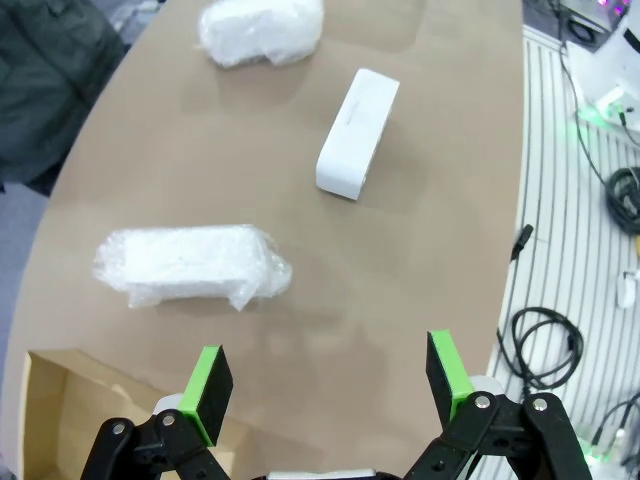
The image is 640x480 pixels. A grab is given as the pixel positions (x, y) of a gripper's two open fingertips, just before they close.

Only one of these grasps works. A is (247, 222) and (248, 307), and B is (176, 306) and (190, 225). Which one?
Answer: B

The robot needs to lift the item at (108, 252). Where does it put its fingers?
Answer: [[181, 307], [185, 225]]

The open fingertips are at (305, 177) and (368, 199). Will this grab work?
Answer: No

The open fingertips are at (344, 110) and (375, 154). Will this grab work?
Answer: No

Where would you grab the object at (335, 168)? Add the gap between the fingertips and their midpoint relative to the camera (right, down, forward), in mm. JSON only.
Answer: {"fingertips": [[329, 121], [389, 142]], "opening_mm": 68, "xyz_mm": [39, -121, 375]}

